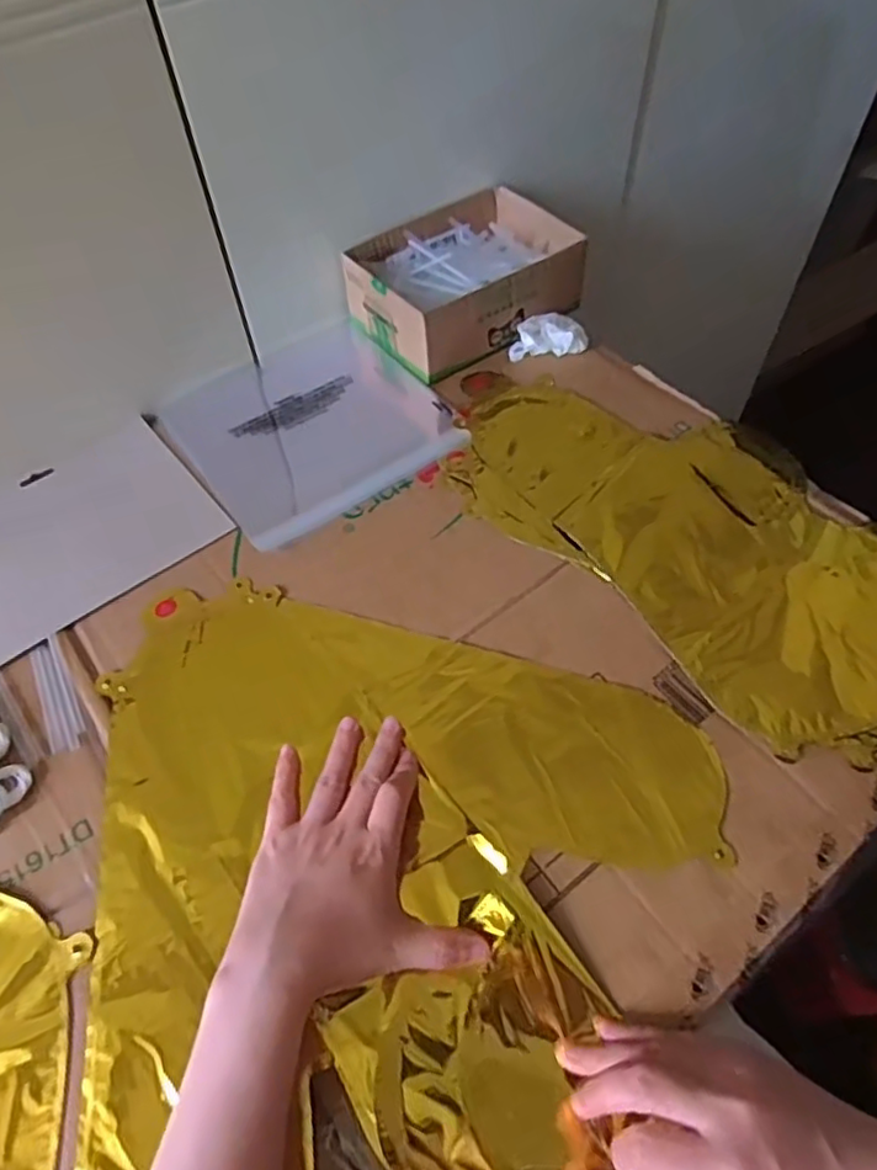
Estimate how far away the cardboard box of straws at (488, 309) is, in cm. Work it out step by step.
Opposite edges: (363, 330), (572, 226)
True size ≈ 21.1 cm
Size in pixels = √((572 − 363)² + (330 − 226)²) = 233 px
Focal length ≈ 730 px
Depth = focal length × true size / size in pixels = 730 × 21.1 / 233 = 66.1 cm
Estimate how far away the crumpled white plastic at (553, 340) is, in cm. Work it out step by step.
Opposite edges: (508, 350), (589, 341)
True size ≈ 7.2 cm
Size in pixels = √((589 − 508)² + (350 − 341)²) = 81 px
Depth = focal length × true size / size in pixels = 730 × 7.2 / 81 = 64.9 cm
